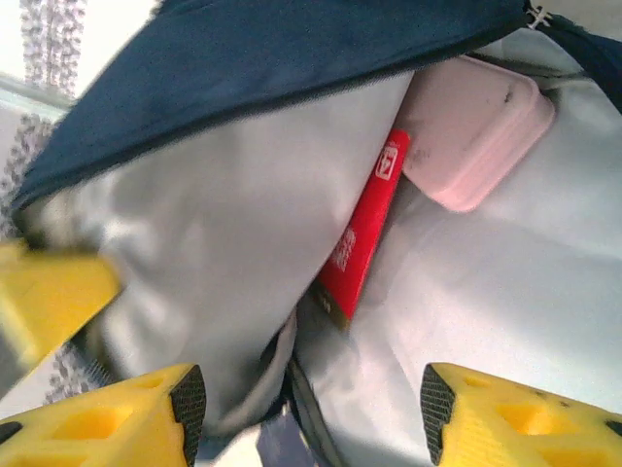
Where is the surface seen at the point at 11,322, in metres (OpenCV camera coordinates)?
(-0.096, 0.027, 0.121)

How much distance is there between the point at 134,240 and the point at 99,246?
1.3 cm

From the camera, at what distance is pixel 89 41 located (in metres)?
0.529

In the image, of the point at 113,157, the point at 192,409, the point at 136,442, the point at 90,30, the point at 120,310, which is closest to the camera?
the point at 136,442

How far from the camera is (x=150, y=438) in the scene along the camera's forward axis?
2.60 inches

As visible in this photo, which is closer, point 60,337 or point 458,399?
point 458,399

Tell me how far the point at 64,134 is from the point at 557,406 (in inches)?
5.85

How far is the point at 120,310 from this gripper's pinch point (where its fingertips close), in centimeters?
9.5

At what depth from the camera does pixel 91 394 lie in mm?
74

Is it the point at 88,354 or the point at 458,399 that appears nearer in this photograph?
the point at 458,399

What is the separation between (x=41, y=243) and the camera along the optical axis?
14.3 cm

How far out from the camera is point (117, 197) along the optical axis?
13.8 centimetres

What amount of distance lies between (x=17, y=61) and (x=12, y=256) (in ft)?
2.051

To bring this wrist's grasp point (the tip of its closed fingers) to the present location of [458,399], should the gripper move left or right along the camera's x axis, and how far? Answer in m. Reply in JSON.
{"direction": "right", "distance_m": 0.027}

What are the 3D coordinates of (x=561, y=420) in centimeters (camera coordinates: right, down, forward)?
(4.3, 3.1, 6.5)

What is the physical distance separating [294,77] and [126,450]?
0.395 ft

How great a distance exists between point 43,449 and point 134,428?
0.50 inches

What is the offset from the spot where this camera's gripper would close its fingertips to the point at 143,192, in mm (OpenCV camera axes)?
(-64, -52, 50)

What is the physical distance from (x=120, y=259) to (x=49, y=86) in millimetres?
667

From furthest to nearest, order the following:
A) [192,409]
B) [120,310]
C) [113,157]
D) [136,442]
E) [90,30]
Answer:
1. [90,30]
2. [120,310]
3. [113,157]
4. [192,409]
5. [136,442]

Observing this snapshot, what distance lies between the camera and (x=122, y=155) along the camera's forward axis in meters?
0.118

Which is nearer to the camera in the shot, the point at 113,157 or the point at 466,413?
the point at 466,413

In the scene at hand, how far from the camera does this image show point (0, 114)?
0.629 metres

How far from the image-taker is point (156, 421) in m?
0.069

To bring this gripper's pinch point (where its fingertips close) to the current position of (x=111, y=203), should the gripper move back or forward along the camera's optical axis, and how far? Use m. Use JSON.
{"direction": "forward", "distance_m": 0.044}

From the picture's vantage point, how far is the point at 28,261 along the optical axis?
133 millimetres

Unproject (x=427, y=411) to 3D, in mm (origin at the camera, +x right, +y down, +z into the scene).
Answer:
(27, 41, 90)
